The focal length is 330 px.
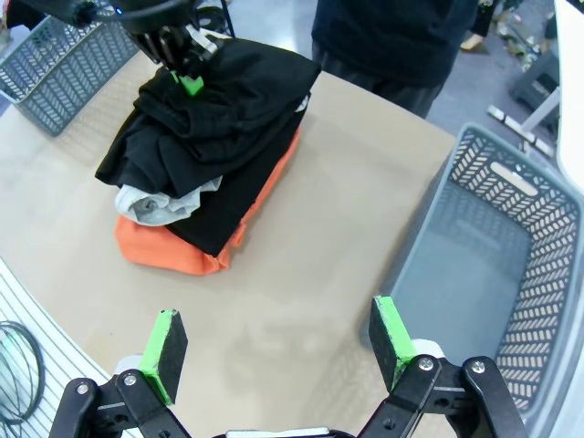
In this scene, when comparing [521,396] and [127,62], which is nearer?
[521,396]

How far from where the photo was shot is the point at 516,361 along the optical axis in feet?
1.08

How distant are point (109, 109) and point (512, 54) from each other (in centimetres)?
269.8

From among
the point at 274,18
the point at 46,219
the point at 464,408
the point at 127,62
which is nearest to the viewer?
the point at 464,408

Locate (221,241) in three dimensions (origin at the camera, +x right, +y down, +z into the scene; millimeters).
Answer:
(-77, 14, 359)

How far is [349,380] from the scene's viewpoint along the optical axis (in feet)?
1.26

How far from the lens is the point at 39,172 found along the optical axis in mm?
479

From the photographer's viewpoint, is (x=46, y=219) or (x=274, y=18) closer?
(x=46, y=219)

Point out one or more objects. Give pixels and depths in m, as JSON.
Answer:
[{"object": "black garment", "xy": [224, 109], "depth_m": 0.337}]

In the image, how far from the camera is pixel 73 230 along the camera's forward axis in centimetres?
44.3

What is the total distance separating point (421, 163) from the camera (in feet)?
1.59

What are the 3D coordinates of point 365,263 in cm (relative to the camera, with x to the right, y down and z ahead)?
(9.9, 4.6, 43.3)

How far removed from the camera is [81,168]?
0.48m

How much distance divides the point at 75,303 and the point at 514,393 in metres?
0.60

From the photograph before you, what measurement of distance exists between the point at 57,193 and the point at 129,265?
0.20 meters

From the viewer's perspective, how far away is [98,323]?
1.308 feet

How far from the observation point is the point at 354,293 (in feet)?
1.38

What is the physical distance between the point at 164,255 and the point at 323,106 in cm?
34.0
